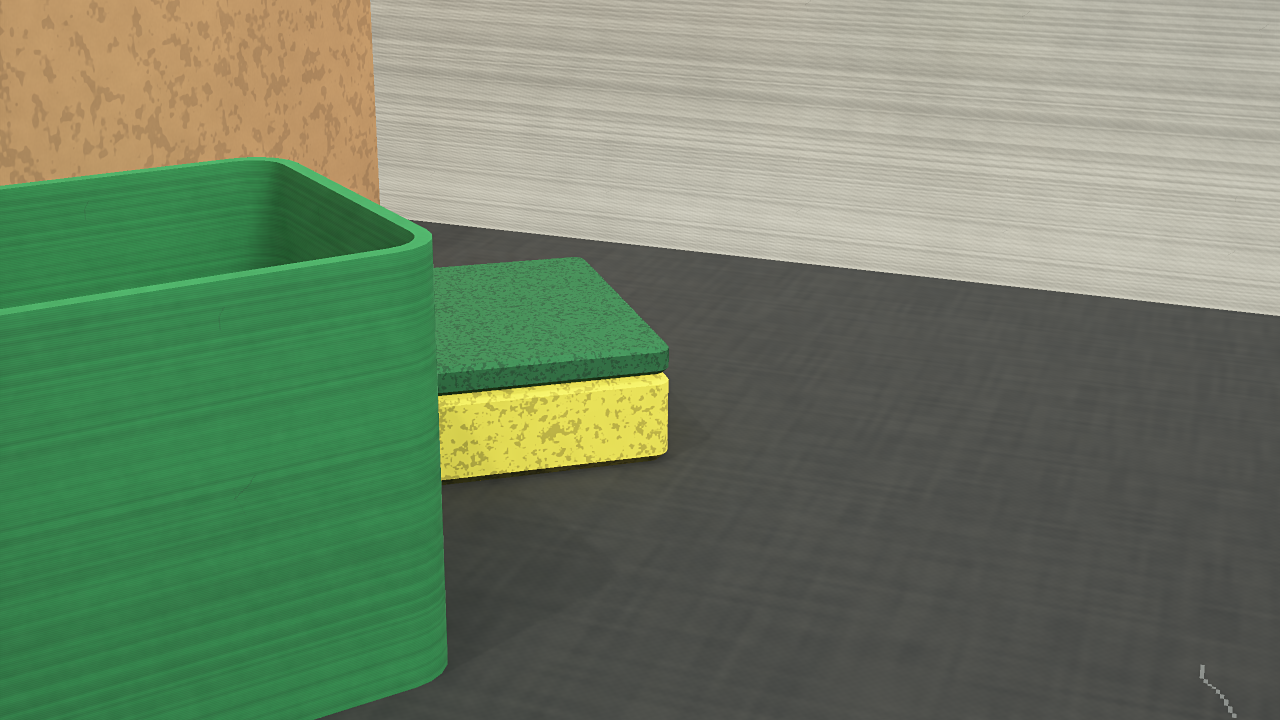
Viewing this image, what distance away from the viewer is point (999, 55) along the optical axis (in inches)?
22.52

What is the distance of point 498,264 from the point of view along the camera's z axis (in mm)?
376

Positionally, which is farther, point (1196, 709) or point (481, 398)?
point (481, 398)

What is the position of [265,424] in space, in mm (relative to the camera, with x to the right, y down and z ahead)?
(-52, 9, 221)

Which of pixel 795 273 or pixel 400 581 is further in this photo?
pixel 795 273

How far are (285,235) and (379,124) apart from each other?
40.0 centimetres

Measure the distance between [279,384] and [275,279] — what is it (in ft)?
0.05

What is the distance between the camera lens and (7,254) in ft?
0.85

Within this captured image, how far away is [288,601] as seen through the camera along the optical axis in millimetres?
232

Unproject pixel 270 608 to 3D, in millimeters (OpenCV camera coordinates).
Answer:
(-53, 36, 230)

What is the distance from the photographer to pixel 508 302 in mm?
349

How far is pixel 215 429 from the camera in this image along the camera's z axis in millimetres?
218

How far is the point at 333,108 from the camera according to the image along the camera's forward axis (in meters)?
0.44

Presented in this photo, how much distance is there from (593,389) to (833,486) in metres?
0.05

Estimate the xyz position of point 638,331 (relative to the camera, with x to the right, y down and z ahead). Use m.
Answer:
(0.000, -0.006, 0.331)

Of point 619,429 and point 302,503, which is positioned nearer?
point 302,503

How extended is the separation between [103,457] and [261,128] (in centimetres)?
20.7

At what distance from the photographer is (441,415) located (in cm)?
31.3

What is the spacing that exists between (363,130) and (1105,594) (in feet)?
0.86

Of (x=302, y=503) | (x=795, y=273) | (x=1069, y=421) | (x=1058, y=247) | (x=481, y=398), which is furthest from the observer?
(x=1058, y=247)

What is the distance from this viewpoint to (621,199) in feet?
2.10

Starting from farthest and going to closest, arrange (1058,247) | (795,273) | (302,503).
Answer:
1. (1058,247)
2. (795,273)
3. (302,503)

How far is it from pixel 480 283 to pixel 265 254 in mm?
84
